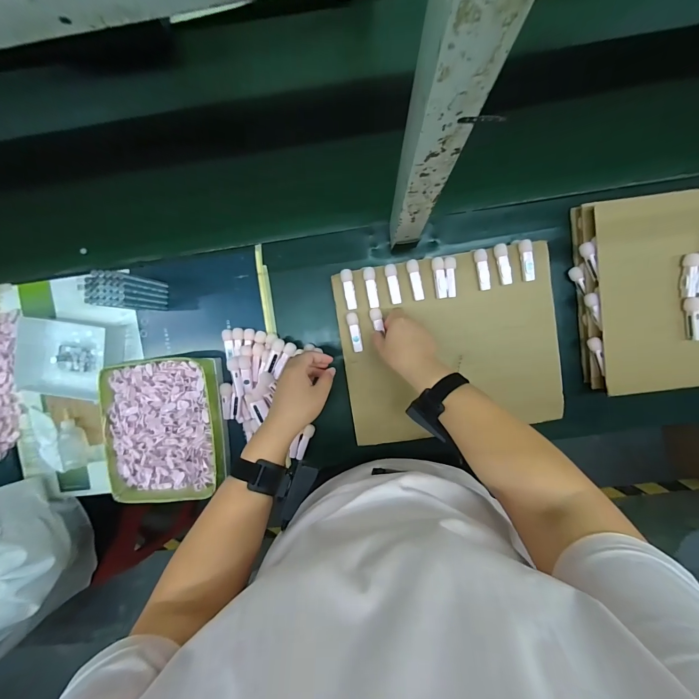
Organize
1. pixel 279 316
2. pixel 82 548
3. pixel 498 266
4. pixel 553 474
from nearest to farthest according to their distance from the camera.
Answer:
pixel 553 474 < pixel 498 266 < pixel 279 316 < pixel 82 548

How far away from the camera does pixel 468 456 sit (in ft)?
1.25

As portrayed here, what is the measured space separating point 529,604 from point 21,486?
0.80 meters

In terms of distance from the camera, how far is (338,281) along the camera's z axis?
55.2 cm

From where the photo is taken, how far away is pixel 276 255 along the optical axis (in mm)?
579

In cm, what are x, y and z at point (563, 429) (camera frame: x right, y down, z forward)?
(36.0, 13.5, 56.7)

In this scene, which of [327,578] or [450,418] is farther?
[450,418]

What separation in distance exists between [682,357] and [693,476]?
1.07 m

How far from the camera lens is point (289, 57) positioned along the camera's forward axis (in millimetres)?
628

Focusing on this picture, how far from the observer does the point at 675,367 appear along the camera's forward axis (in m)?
0.54

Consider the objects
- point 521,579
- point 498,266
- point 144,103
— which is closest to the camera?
point 521,579

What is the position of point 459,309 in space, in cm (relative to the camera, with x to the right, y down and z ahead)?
(17.9, -6.5, 54.9)

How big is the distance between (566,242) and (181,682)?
70.1 centimetres

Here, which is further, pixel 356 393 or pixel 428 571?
pixel 356 393

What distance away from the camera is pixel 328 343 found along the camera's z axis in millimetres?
600

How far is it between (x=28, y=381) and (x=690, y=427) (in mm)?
1834

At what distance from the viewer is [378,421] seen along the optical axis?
56.4cm

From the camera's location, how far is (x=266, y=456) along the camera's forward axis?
40.2 cm

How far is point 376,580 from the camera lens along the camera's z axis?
0.23 metres

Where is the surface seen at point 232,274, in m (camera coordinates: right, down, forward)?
(-0.204, -0.131, 0.587)

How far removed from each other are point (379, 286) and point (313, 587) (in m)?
0.42

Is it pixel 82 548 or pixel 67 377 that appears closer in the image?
pixel 67 377

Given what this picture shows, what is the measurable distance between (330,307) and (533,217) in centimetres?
38.2
